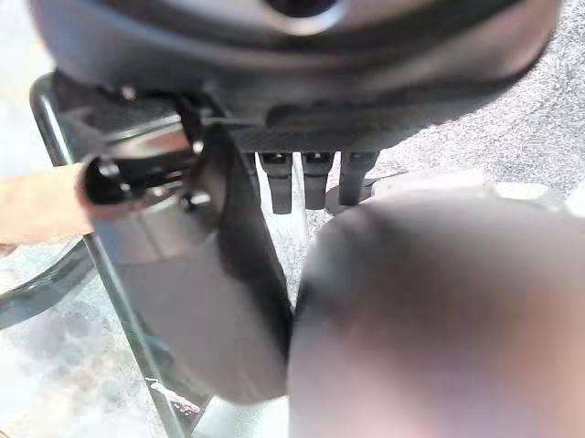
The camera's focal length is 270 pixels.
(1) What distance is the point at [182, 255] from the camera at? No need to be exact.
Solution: About 0.06 meters.
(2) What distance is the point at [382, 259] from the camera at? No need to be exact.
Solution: About 0.07 meters.
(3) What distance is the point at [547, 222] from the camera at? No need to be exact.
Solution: About 0.07 meters.
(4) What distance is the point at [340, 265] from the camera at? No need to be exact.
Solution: About 0.08 meters.
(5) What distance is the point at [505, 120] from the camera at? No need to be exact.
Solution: About 0.58 meters.
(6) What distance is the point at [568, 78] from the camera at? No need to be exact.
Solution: About 0.52 meters.
